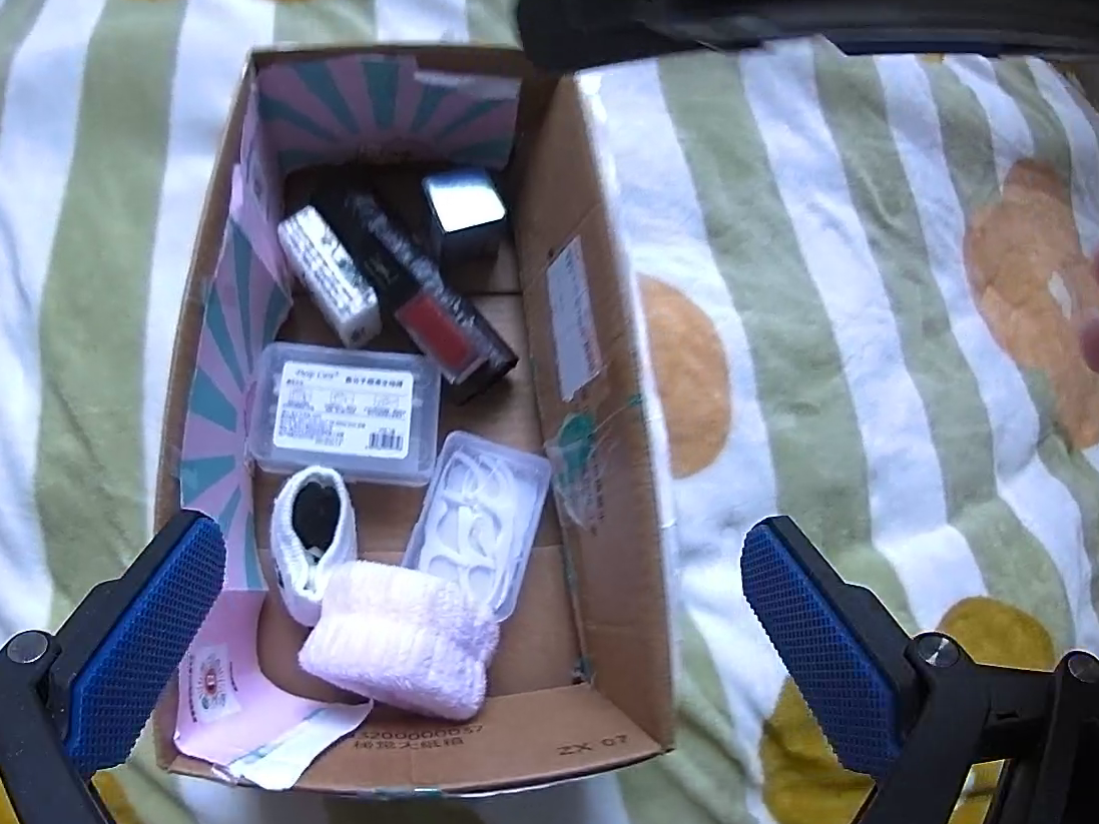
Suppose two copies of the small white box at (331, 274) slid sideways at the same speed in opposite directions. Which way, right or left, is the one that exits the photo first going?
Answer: Left.
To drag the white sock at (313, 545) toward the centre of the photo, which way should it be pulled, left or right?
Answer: Right.
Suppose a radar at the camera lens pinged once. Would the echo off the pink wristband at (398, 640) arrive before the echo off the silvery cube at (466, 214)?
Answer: Yes.
